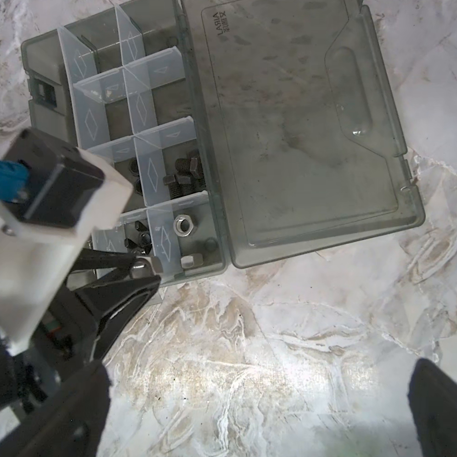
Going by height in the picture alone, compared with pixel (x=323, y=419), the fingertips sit higher.
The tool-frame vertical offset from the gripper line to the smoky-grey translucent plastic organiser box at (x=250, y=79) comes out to 43 mm up.
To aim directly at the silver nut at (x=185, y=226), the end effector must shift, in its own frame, down.
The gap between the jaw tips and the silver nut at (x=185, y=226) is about 283 mm.
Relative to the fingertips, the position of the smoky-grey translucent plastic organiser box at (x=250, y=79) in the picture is higher.
